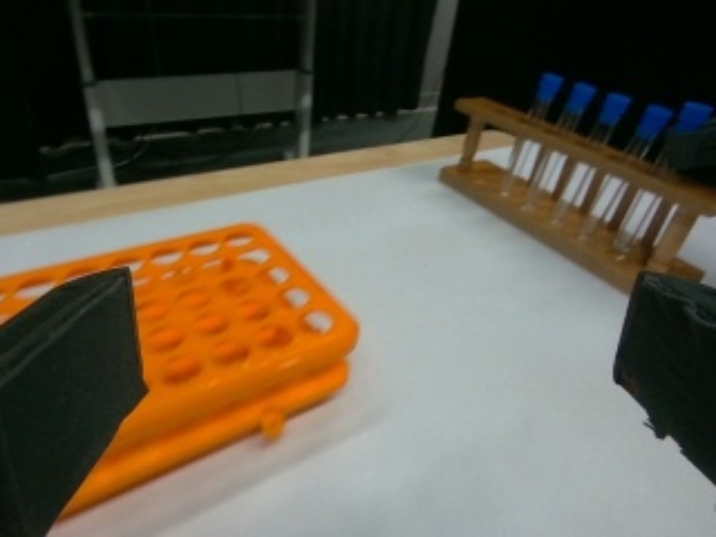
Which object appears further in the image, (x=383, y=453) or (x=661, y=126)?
(x=661, y=126)

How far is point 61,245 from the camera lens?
350 millimetres

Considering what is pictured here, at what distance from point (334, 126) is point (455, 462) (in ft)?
7.878

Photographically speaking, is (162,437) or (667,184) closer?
(162,437)

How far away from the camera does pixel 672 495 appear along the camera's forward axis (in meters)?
0.240

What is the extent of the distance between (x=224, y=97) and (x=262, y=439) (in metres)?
1.724

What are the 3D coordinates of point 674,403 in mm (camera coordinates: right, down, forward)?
(49, 21, 77)

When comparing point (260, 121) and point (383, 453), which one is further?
point (260, 121)

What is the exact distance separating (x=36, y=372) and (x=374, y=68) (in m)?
2.650

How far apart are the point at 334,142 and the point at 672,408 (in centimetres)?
232.6

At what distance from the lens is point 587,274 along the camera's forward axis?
1.316 ft

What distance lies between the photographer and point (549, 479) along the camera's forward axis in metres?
0.239

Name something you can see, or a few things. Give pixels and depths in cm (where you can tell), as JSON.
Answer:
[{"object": "wooden tube rack", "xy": [582, 202]}, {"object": "orange tube rack", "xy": [193, 336], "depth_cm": 22.2}]

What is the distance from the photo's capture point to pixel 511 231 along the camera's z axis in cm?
44.7

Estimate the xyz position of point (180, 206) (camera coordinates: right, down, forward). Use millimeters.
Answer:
(-156, -54, 417)

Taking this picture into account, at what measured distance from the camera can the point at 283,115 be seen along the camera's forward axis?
2.343m

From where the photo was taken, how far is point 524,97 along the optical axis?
4.427 feet

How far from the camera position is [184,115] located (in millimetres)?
1705
